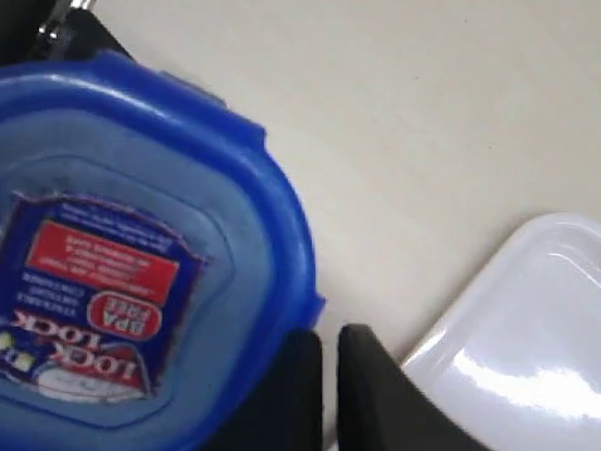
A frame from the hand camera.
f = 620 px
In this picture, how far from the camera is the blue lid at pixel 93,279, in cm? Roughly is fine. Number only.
13
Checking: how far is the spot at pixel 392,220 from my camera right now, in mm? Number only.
320
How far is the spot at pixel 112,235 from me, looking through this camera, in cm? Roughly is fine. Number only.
13
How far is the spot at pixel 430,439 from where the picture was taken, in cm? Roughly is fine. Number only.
7
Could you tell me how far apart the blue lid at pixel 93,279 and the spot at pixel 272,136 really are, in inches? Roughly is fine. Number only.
8
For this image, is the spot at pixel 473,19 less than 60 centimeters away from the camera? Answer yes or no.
Yes
